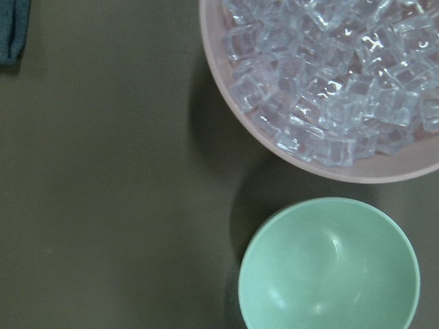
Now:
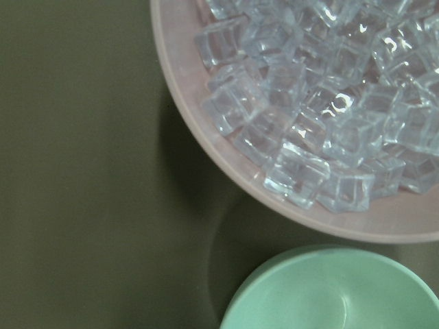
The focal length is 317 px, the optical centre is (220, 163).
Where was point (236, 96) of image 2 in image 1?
[256, 82]
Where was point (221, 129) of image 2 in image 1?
[243, 108]
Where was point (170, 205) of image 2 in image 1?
[198, 172]
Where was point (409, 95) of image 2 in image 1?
[383, 82]
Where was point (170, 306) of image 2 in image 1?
[199, 252]
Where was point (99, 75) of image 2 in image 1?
[141, 68]
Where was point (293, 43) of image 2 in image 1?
[295, 43]
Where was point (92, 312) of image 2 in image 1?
[137, 258]
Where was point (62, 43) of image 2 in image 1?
[110, 43]
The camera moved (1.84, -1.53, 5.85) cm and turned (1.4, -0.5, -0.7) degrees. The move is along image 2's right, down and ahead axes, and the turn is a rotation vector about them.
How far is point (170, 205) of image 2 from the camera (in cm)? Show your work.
Same point in image 1: (198, 172)
Lens distortion: small
Corrected for the turn = (198, 172) rotated by (-1.4, 0.5, 0.7) degrees = (201, 179)
Shift in x = 201 - 170 = 31 px
Pixels from centre = 201 - 220 = -19 px
Depth = (focal length * move right - pixels from centre * move ahead) / shift = (317 * 1.84 - (-19) * 5.85) / 31 = (583.28 - (-111.15)) / 31 = 694.43 / 31 = 22.4 cm
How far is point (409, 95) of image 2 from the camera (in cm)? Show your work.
Same point in image 1: (383, 82)
Lens distortion: small
Corrected for the turn = (383, 82) rotated by (-1.4, 0.5, 0.7) degrees = (386, 92)
Shift in x = 386 - 409 = -23 px
Pixels from centre = 386 - 220 = 166 px
Depth = (focal length * move right - pixels from centre * move ahead) / shift = (317 * 1.84 - 166 * 5.85) / (-23) = (583.28 - 971.1) / (-23) = -387.82 / (-23) = 16.9 cm
